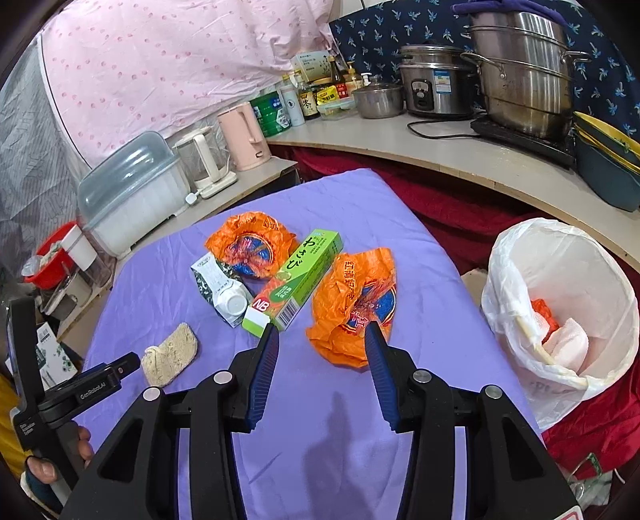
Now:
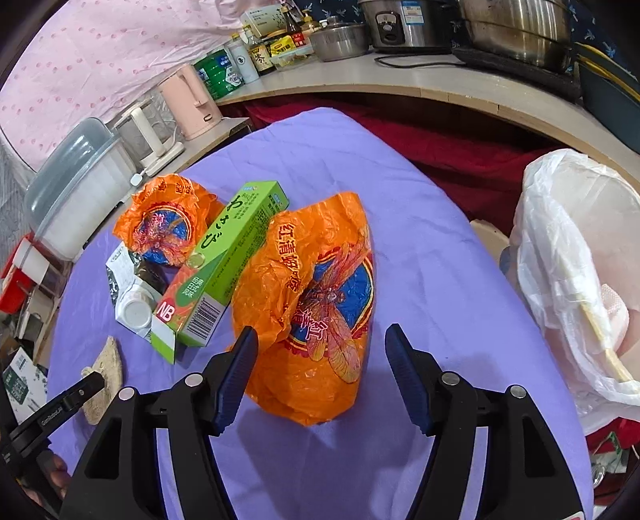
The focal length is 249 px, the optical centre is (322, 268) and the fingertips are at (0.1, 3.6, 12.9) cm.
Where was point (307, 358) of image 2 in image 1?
[356, 335]
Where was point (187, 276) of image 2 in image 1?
[277, 284]
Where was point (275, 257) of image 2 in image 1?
[340, 279]
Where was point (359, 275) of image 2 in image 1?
[387, 295]
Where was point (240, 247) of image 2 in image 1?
[314, 271]
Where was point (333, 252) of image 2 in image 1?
[373, 281]
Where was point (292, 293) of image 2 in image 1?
[350, 300]
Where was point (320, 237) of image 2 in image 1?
[366, 271]
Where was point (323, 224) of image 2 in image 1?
[369, 264]
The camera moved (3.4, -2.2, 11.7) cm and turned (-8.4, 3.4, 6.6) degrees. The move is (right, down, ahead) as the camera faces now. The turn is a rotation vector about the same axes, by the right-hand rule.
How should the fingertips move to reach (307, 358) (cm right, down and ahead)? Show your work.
Same point in image 1: (356, 335)
Lens distortion: small
Corrected for the turn = (356, 335) rotated by (8.4, -3.4, -6.6) degrees = (346, 293)
Parallax in y = 293 - 358 = -65 px
Pixels from centre = 293 - 268 = 25 px
Depth = (focal length × move down - pixels from centre × move ahead) / parallax = (249 × (-2.2) - 25 × 11.7) / (-65) = (-547.8 - 292.5) / (-65) = -840.3 / (-65) = 12.9 cm
Right of the camera ≈ -0.8 cm
Down from the camera ≈ 4.9 cm
Offset = (right, down, depth) - fingertips = (-0.8, 4.9, 12.9) - (0.1, 3.6, 12.9) = (-0.9, 1.3, 0.0) cm
Between the fingers? maybe
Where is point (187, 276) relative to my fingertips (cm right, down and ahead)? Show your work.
Same point in image 1: (277, 284)
Lens distortion: too large to triangulate
Depth ≈ 16.9 cm
Right of the camera ≈ -10.3 cm
Down from the camera ≈ 0.6 cm
Offset = (right, down, depth) - fingertips = (-10.3, 0.6, 16.9) - (0.1, 3.6, 12.9) = (-10.4, -3.0, 4.0) cm
Between the fingers? no
